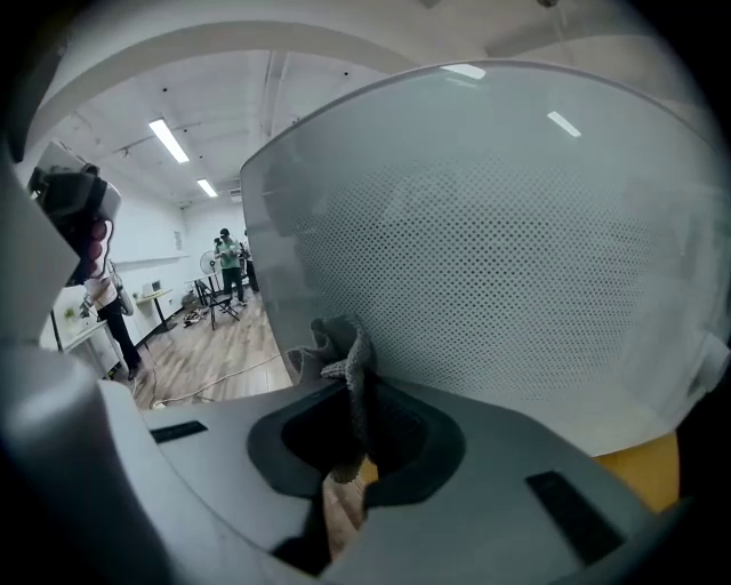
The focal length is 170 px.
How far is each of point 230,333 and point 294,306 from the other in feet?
9.150

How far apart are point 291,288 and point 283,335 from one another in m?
0.050

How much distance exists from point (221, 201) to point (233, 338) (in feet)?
16.060

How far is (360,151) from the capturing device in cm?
6.9

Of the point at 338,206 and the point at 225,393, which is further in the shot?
the point at 225,393

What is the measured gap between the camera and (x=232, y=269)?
2973 mm

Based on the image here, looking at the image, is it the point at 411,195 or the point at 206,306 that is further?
the point at 206,306

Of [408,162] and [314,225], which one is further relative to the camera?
[314,225]

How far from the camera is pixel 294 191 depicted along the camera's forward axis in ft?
0.292

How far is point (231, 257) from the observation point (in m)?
2.865

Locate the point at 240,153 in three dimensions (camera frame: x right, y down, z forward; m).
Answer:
(-2.942, -3.169, 2.888)

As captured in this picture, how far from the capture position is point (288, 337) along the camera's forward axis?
13.5 centimetres

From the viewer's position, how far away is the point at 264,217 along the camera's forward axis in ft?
0.341

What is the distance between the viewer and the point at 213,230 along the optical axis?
4217 mm

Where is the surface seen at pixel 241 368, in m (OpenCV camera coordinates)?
(-1.198, 0.778, 1.367)

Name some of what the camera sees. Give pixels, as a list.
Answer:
- dotted door window (515,251)
- grey cloth (344,354)

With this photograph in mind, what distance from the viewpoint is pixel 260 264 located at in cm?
12.0

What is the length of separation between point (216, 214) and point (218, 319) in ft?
12.617
